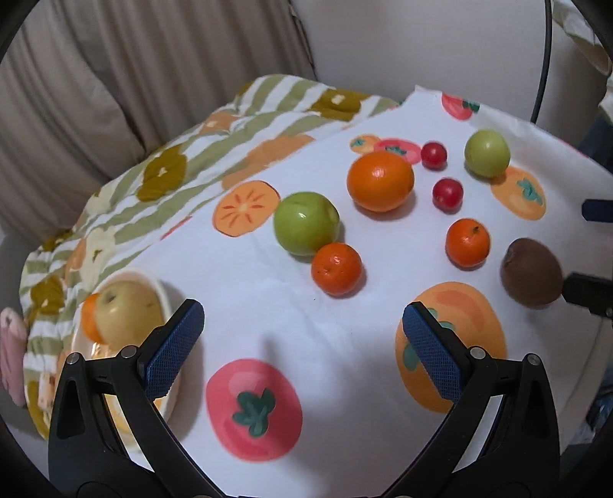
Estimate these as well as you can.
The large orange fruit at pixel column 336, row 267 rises 3.1 centimetres from the table.
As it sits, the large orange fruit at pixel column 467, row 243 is 3.0 centimetres tall.
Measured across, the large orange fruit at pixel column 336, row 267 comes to 3.6 centimetres.
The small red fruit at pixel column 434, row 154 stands 2.5 centimetres high.
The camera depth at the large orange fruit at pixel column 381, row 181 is 17.7 centimetres.
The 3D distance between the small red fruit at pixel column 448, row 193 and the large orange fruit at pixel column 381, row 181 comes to 6.7 centimetres.
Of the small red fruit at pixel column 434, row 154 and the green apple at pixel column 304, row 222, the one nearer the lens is the green apple.
